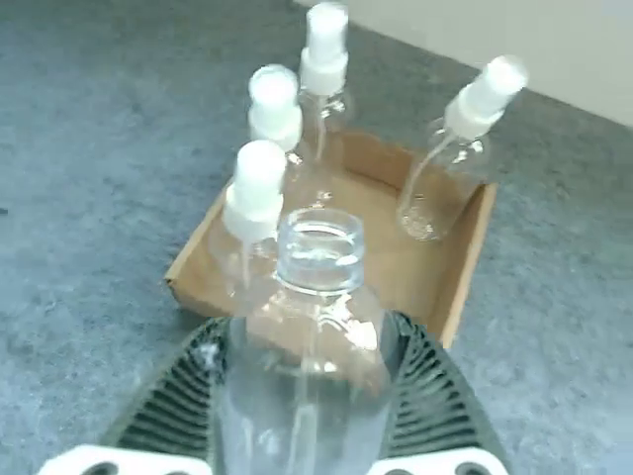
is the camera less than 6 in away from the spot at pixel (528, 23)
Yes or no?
no

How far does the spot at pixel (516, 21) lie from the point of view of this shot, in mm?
About 361 mm.

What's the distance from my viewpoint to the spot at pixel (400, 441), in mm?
Roughly 82 mm from the viewpoint.

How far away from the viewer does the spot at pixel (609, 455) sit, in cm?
Looks like 25.1 cm.

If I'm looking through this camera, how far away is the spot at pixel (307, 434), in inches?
4.3 in from the camera.

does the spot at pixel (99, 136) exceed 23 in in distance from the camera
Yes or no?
no

